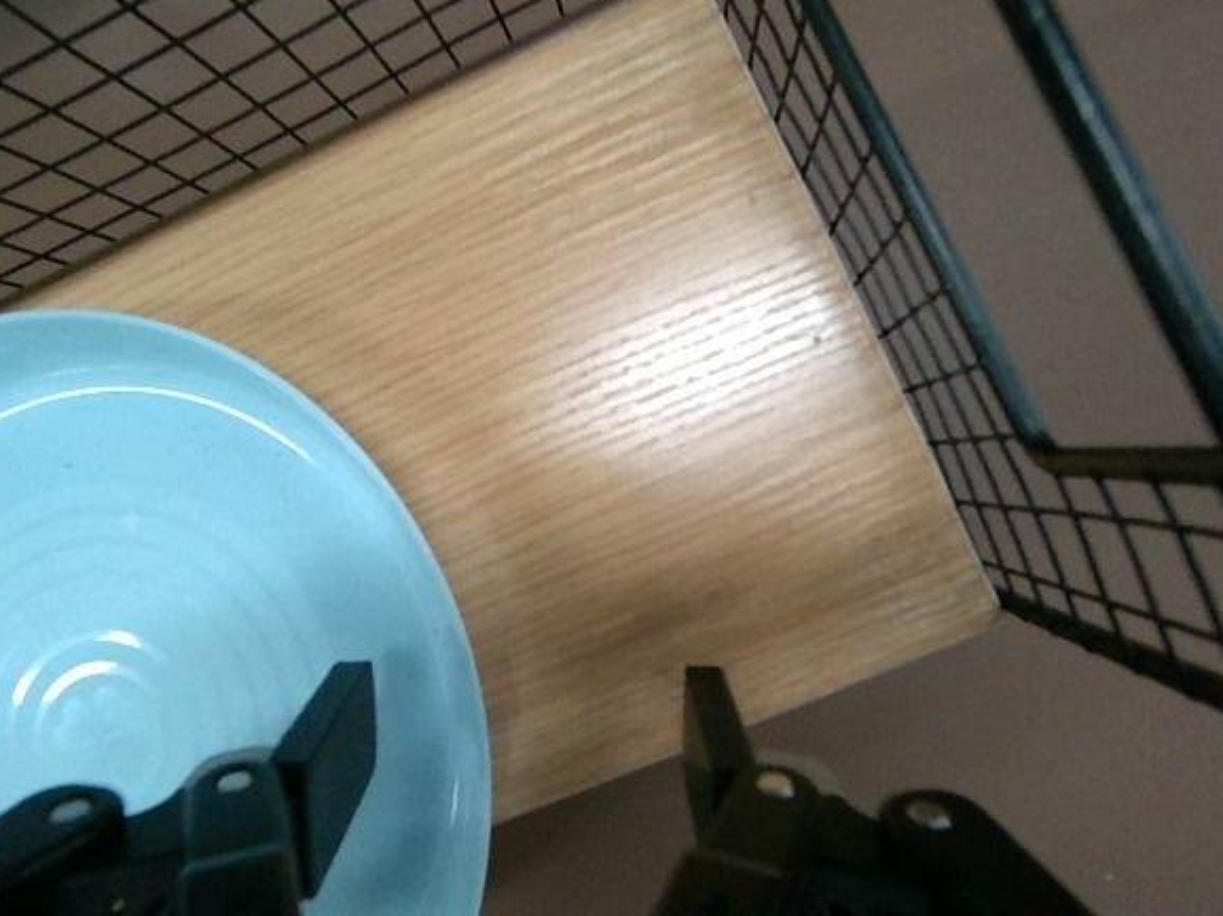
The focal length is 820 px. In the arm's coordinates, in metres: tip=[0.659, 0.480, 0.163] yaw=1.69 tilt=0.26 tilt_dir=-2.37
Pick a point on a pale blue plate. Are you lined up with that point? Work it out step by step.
Pale blue plate: pixel (153, 540)
Going straight down, the gripper lands at: (542, 700)
Offset right in the image ≈ -0.086 m
Offset up in the image ≈ 0.033 m
Image right, in the arm's axes = (cos(yaw), sin(yaw)) = (cos(1.69), sin(1.69)) = (-0.119, 0.993)
Image up, in the arm's axes = (-sin(yaw), cos(yaw)) = (-0.993, -0.119)
Move = offset right × image right + offset up × image up = -0.086 × (-0.119, 0.993) + 0.033 × (-0.993, -0.119) = (-0.023, -0.089) m
Goal = tip + move = (0.659, 0.480) + (-0.023, -0.089) = (0.636, 0.391) m
Length of the move = √((-0.023)² + (-0.089)²) = 0.092 m
Lined up (within 0.02 m)? 0.092 ≥ 0.02, so no
